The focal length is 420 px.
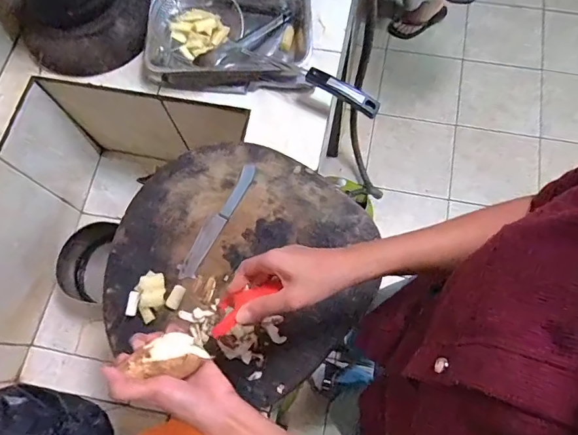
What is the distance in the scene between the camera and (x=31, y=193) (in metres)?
0.802

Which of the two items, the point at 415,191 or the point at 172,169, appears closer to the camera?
the point at 172,169

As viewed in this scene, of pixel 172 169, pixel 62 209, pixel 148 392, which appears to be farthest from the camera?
pixel 62 209

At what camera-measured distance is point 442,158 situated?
1.469m

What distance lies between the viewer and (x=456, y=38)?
1.639 meters

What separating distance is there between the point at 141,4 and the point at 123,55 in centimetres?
10.0

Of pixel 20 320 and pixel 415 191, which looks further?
pixel 415 191

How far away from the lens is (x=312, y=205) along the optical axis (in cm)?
59.5

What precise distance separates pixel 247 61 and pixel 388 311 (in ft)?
1.466

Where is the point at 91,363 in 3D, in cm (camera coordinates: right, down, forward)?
(-39.9, 29.5, 85.4)

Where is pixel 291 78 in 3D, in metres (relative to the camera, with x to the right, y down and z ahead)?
(0.004, -0.228, 0.697)

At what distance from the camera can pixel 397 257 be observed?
399mm

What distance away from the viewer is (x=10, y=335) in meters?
0.802

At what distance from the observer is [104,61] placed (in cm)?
72.9

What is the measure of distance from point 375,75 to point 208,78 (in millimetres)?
1014

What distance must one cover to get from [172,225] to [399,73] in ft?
4.237

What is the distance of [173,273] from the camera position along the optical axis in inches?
22.60

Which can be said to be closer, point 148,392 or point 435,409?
point 435,409

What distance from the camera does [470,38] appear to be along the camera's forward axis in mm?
1642

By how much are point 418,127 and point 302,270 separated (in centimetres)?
126.4

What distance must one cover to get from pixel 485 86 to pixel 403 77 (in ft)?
1.010

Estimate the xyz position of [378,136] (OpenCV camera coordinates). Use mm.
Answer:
(315, -285, 1493)

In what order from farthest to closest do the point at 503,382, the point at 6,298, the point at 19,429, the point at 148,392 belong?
the point at 6,298, the point at 19,429, the point at 148,392, the point at 503,382
